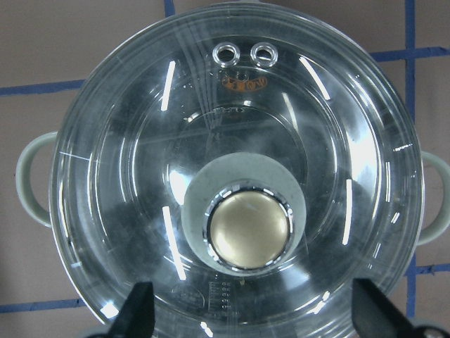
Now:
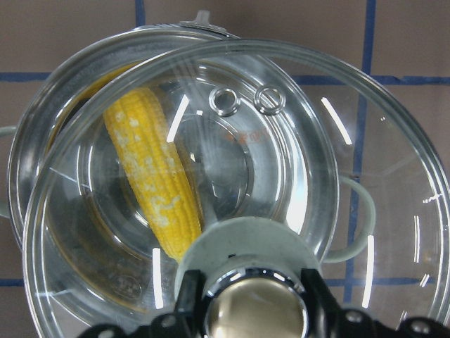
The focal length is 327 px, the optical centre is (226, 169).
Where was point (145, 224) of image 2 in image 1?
hidden
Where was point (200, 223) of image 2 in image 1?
hidden
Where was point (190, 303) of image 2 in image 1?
on the gripper
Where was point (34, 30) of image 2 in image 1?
[60, 36]
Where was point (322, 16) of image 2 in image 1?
out of view
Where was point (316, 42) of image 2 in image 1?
[356, 18]
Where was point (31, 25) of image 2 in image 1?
[56, 32]
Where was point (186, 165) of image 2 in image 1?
hidden
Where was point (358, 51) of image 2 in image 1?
[401, 24]
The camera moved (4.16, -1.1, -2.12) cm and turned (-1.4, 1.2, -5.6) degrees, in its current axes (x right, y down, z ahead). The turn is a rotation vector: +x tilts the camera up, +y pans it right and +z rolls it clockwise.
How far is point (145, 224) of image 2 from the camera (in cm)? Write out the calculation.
In image 1: hidden, so can't triangulate
Estimated depth ≈ 27.5 cm
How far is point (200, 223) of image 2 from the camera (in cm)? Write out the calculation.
In image 1: hidden, so can't triangulate
Estimated depth ≈ 28.5 cm
